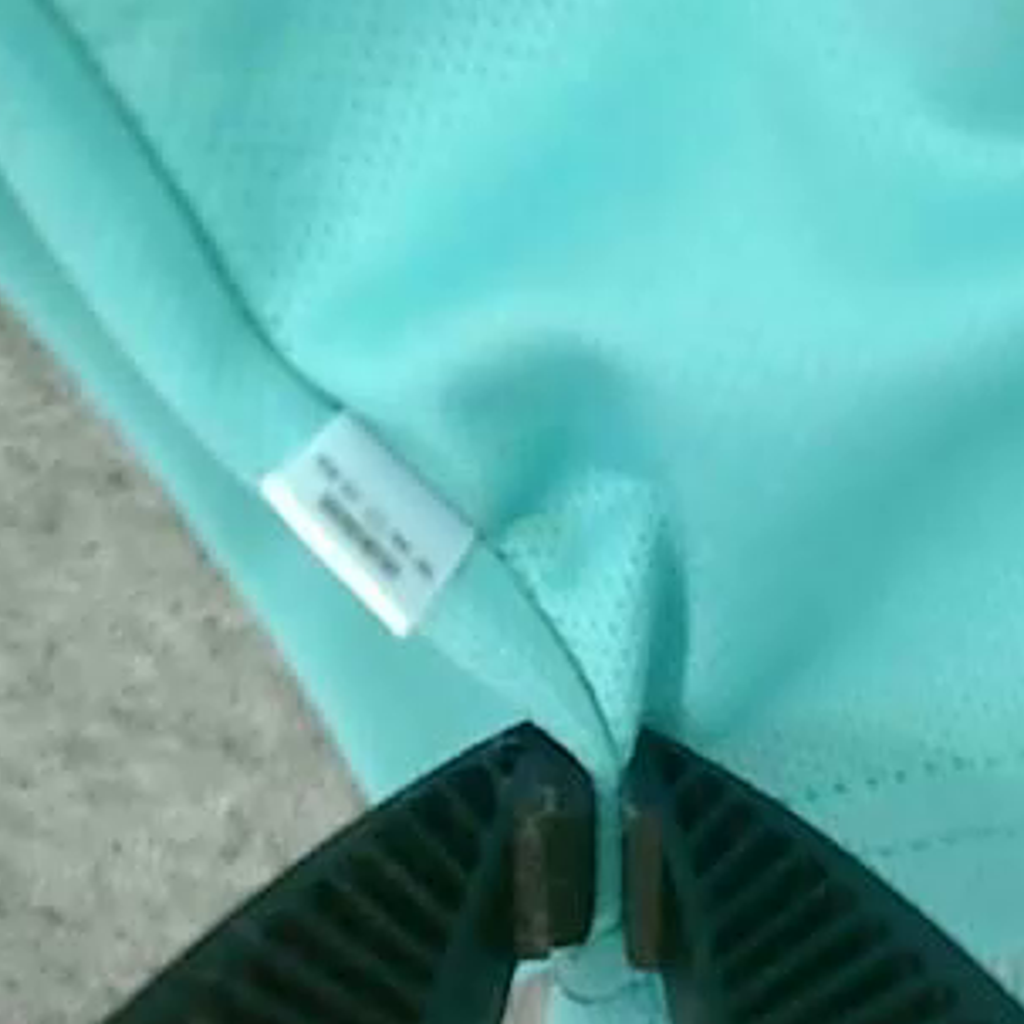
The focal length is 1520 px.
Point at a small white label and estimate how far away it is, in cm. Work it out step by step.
Location: (373, 525)
Edge pixels: (302, 450), (440, 589)
Size in pixels = √((440 - 302)² + (589 - 450)²) = 196 px
True size ≈ 1.8 cm
Depth = focal length · true size / size in pixels = 1520 · 1.8 / 196 = 14.0 cm
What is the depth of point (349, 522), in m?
0.14
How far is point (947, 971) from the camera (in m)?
0.10
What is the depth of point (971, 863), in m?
0.16
